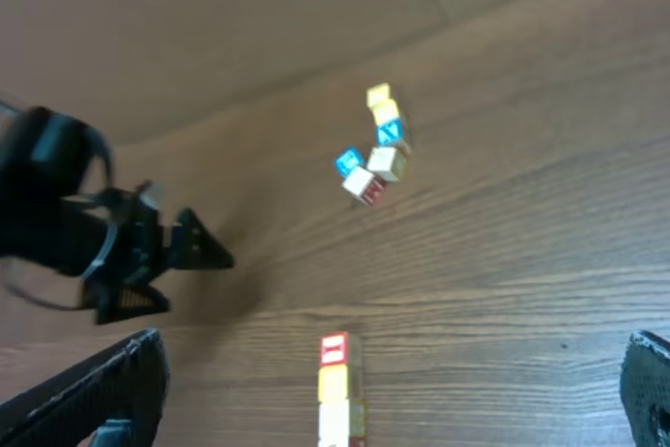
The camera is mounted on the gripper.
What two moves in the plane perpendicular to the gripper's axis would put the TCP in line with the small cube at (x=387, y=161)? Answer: It's 0.007 meters left and 0.128 meters down in the gripper's frame.
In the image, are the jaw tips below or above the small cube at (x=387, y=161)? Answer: In the image, the jaw tips are below the small cube at (x=387, y=161).
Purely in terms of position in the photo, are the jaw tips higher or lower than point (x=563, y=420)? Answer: The jaw tips are higher in the photo.
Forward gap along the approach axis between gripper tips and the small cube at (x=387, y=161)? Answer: About 0.426 meters along the axis.
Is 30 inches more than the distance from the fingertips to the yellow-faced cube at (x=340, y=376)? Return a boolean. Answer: True
